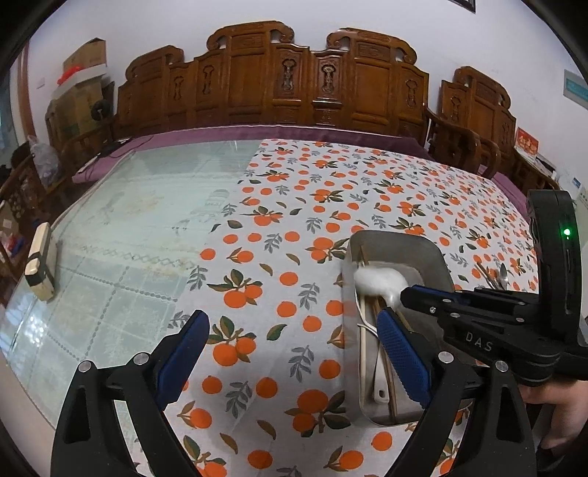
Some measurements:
I want to know how far point (227, 272) is from the camera. Give it in mm. Tell me briefly.
=> I'd estimate 278 mm.
is the camera less than 78 mm away from point (388, 411)
=> Nope
Who's closer to the camera, point (287, 430) or point (215, 331)? Tell me briefly.
=> That would be point (287, 430).
Out of point (298, 255) and point (217, 112), which one is the farther away? Tell me briefly.
=> I think point (217, 112).
Estimate how far from the lens point (126, 288) is. Give it in mm. Tell me briefly.
=> About 255 mm.
